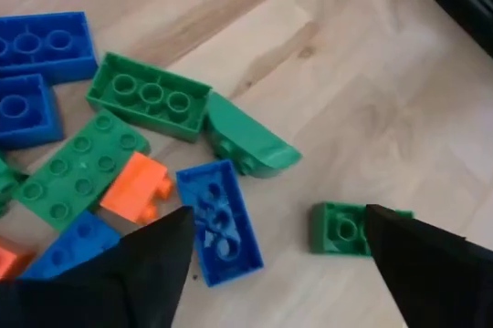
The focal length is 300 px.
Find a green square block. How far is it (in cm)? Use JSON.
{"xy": [156, 99], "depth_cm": 17.5}
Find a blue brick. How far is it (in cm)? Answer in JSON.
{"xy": [225, 242], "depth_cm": 16.2}
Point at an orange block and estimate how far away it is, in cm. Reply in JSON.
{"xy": [142, 182], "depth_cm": 14.7}
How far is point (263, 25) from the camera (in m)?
0.226
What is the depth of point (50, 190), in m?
0.147
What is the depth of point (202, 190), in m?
0.164
